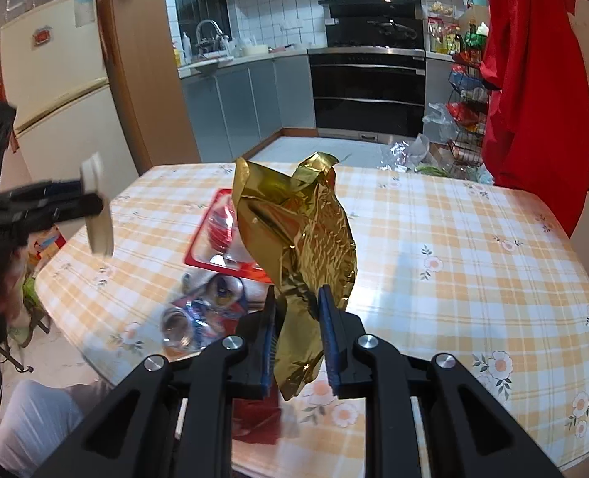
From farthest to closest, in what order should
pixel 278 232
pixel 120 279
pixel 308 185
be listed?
1. pixel 120 279
2. pixel 308 185
3. pixel 278 232

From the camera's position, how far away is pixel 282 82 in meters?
1.867

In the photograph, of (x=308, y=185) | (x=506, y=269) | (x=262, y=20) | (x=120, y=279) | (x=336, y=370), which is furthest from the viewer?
(x=262, y=20)

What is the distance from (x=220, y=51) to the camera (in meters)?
1.944

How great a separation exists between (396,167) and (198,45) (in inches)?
71.70

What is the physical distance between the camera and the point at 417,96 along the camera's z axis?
1503 millimetres

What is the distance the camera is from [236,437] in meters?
0.179

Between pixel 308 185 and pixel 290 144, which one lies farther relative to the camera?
pixel 290 144

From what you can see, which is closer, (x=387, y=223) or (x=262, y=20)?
(x=387, y=223)

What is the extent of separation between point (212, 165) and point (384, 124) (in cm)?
160.7

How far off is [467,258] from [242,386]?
15.02 inches

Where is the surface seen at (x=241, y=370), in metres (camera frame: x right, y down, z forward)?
(-0.016, 0.041, 0.070)

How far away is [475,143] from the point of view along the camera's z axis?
1.070 m

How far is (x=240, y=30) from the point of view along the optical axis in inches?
78.26

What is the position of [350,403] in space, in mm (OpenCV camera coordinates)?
(55, 165, 212)

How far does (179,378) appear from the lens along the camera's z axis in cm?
6.6

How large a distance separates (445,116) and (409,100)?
54.0cm

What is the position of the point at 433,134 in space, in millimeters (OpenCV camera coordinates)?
(871, -655, 1342)

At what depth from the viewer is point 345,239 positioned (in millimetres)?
155

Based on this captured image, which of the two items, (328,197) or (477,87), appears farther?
(477,87)

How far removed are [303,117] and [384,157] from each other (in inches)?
42.55

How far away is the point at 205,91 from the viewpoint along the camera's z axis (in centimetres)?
126.5

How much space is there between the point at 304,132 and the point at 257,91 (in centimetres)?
58.7
